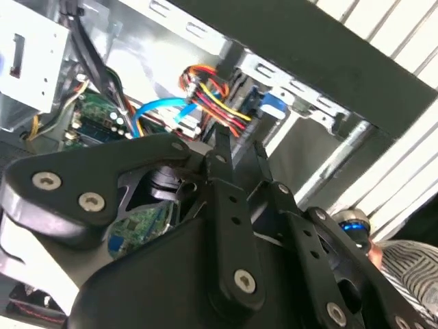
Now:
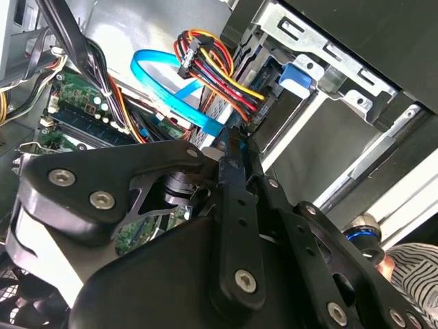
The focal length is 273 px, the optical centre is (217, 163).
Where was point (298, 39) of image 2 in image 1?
[270, 77]
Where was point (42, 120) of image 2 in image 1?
[66, 134]
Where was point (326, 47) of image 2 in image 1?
[292, 83]
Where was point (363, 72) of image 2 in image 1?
[321, 99]
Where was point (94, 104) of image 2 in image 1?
[111, 119]
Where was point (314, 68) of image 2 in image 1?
[286, 96]
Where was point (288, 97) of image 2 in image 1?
[268, 118]
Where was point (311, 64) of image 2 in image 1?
[283, 93]
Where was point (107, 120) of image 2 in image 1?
[122, 132]
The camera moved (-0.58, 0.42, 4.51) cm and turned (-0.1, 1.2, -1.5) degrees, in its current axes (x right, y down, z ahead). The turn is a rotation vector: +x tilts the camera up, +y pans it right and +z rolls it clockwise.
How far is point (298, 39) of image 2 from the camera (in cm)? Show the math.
Match in image 1: (270, 77)
Lens distortion: small
With the camera's turn undone = (270, 77) rotated by (0.1, -1.2, 1.5) degrees = (266, 78)
Disparity in y = 78 − 39 = 39 px
Pixels from centre = 78 − 163 = -85 px
Depth = (focal length × move down − pixels from centre × move ahead) ÷ disparity = (273 × 0.42 − (-85) × 4.51) ÷ 39 = (114.66 − (-383.35)) ÷ 39 = 498.01 ÷ 39 = 12.8 cm
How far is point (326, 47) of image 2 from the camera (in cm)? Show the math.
Match in image 1: (292, 83)
Lens distortion: small
With the camera's turn undone = (292, 83) rotated by (0.1, -1.2, 1.5) degrees = (288, 85)
Disparity in x = 288 − 326 = -38 px
Pixels from centre = 288 − 217 = 71 px
Depth = (focal length × move right − pixels from centre × move ahead) ÷ disparity = (273 × (-0.58) − 71 × 4.51) ÷ (-38) = (-158.34 − 320.21) ÷ (-38) = -478.55 ÷ (-38) = 12.6 cm
